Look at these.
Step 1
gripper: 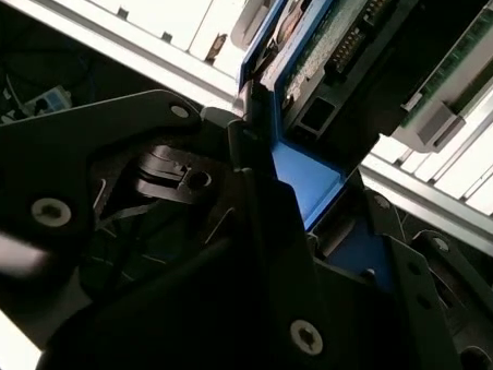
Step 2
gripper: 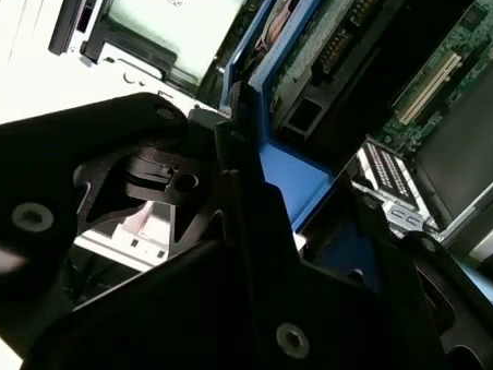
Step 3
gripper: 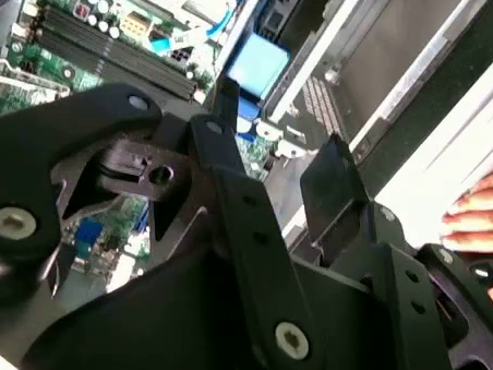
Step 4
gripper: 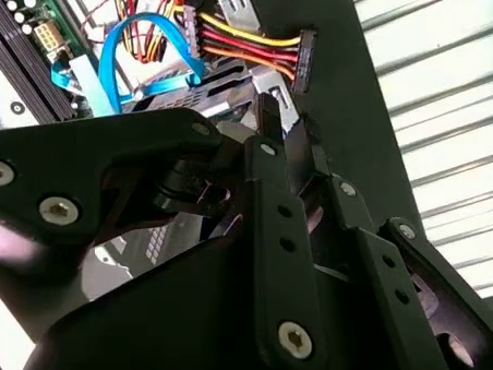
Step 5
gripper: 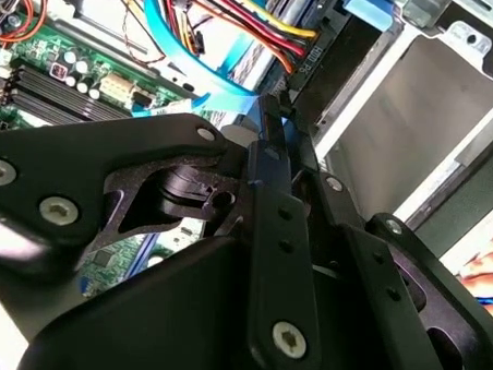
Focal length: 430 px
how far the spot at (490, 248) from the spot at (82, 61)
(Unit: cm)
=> 37.8
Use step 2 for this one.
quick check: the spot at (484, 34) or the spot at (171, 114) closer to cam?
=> spot at (171, 114)
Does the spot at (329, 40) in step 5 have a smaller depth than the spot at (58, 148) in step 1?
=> No.
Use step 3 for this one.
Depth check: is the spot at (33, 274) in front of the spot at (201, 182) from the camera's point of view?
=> Yes.
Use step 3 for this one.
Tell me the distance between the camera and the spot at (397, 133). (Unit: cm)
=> 20.4
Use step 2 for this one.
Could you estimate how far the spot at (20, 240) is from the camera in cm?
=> 6.5
